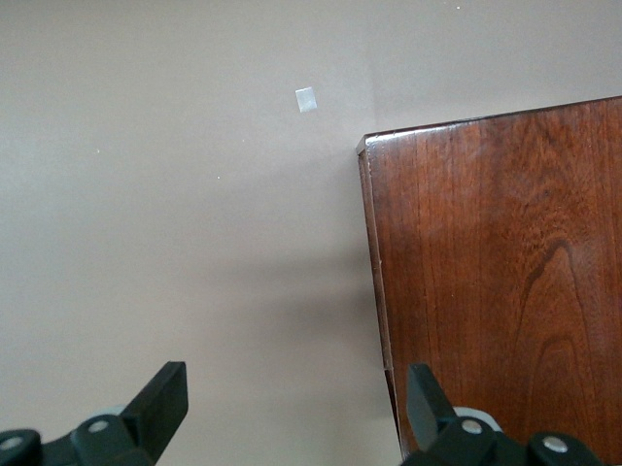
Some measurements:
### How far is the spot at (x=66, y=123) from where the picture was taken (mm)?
About 549 mm

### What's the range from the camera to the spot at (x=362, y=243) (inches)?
About 21.6 in

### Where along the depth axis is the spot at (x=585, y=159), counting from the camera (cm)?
About 31.4 cm

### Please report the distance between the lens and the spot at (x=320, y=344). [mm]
About 582 mm

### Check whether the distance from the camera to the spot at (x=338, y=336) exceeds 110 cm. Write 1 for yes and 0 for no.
0

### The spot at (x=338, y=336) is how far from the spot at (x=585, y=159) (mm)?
About 391 mm

